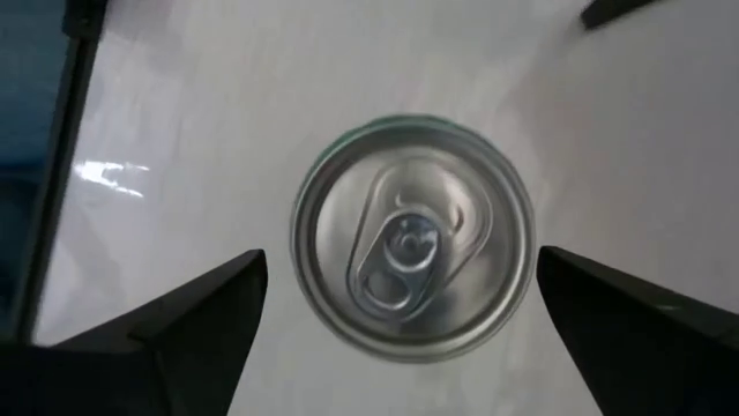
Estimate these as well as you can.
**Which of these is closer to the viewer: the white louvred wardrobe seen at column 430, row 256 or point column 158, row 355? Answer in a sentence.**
I can't find the white louvred wardrobe in this picture.

**From this vantage point, how far off is point column 243, row 147? Answer in a sentence.**
From where the picture was taken, point column 243, row 147 is about 21.7 cm away.

**Quick one: point column 191, row 295 or point column 521, row 17, which is farther out from the camera? Answer in a sentence.**
For point column 521, row 17 versus point column 191, row 295, the deeper object is point column 521, row 17.

